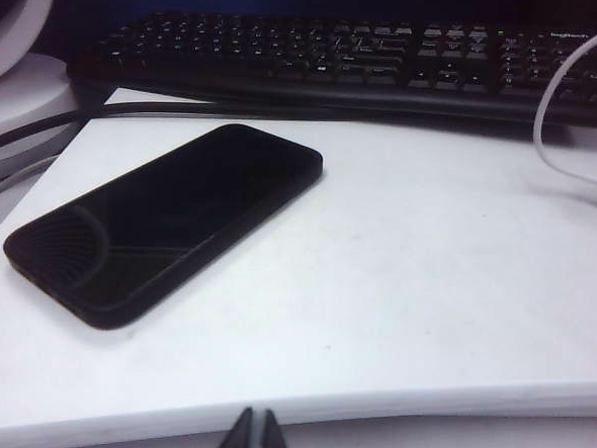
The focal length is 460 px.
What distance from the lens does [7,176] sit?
14.40 inches

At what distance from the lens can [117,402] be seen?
0.546ft

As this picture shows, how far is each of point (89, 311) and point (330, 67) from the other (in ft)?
0.85

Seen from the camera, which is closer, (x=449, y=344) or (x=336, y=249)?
(x=449, y=344)

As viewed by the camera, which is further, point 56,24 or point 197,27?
point 56,24

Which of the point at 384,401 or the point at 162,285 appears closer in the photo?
the point at 384,401

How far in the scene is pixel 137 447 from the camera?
0.17m

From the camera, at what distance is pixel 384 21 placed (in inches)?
16.94

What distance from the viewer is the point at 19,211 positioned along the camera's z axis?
0.25 metres

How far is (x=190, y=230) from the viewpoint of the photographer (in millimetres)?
226

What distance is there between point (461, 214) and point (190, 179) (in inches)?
6.07

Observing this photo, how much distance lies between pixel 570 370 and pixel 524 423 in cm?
2.7

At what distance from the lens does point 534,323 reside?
197 mm

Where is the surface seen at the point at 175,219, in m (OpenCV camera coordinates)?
(-0.062, -0.002, 0.232)

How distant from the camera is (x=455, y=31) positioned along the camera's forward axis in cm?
40.1

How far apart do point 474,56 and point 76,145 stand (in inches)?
11.90

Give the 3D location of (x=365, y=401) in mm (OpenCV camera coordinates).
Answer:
(25, 66, 170)

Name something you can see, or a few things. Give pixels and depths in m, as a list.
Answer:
- tabletop (396, 290): 0.212 m
